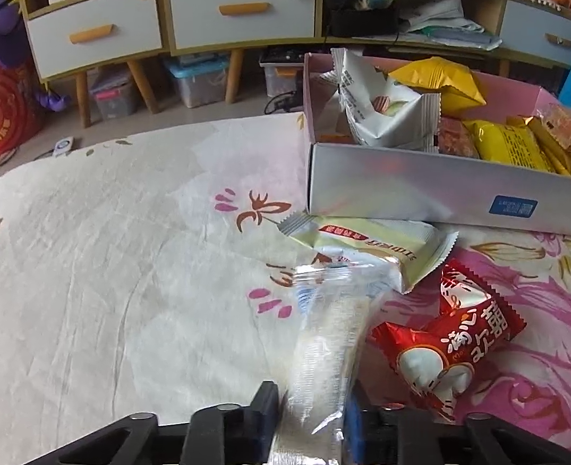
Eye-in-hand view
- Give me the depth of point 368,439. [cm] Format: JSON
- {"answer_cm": 8.8}
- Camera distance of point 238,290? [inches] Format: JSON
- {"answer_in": 8.0}
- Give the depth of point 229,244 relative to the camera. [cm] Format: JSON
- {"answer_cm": 23.0}
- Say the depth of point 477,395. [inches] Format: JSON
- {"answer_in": 6.0}
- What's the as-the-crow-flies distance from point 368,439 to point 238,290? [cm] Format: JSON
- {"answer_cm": 12.7}
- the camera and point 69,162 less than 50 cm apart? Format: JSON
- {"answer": true}
